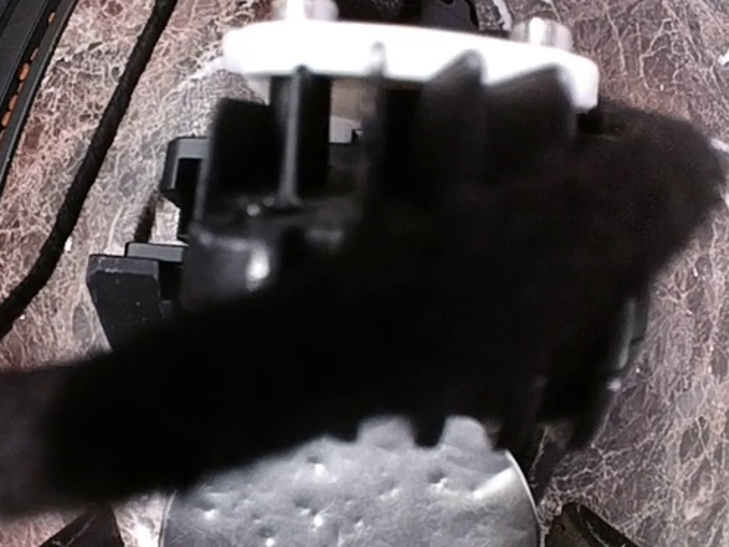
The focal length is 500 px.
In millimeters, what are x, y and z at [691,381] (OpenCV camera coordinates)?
(131, 42, 170)

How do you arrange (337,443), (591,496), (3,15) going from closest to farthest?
(337,443), (591,496), (3,15)

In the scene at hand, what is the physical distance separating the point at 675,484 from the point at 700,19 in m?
0.230

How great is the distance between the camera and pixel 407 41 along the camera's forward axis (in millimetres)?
65

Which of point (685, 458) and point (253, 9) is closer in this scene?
point (685, 458)

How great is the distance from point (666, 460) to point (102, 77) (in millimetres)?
277

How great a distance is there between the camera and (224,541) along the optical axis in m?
0.089

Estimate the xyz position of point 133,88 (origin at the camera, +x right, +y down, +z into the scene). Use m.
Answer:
(-0.093, -0.076, 0.181)

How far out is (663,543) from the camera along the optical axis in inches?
6.17

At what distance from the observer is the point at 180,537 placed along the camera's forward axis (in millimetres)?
88

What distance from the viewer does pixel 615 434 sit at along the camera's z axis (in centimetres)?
16.5

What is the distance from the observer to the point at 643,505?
6.28 inches

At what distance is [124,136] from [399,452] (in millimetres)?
158

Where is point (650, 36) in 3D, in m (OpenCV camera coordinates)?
(0.141, -0.116, 0.201)

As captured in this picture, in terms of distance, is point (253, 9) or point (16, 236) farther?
point (253, 9)

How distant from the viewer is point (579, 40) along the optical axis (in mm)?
197

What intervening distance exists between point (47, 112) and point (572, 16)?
0.237 metres

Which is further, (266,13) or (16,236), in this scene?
(266,13)

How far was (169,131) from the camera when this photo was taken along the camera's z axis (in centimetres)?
17.8

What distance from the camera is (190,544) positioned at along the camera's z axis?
0.088 metres

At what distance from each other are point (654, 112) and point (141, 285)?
0.213m

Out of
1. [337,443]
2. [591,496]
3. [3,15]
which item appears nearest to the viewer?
[337,443]

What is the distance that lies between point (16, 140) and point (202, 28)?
0.094m
